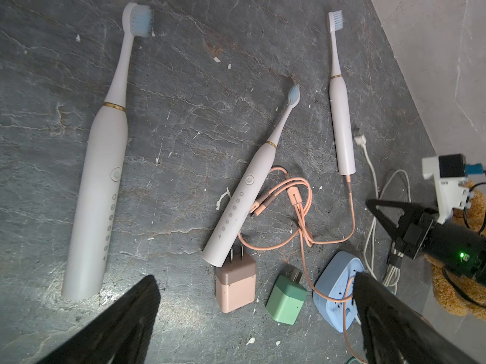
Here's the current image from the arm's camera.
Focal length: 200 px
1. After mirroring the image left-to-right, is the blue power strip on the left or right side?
Left.
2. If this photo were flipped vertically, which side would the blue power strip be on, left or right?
Right.
